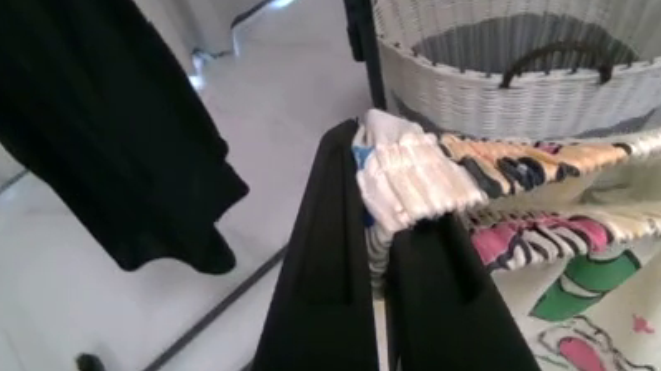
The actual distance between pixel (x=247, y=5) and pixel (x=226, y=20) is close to 12 centimeters.
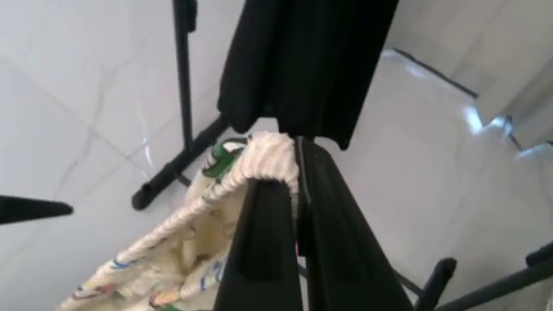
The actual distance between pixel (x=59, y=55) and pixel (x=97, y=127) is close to 30 centimeters.
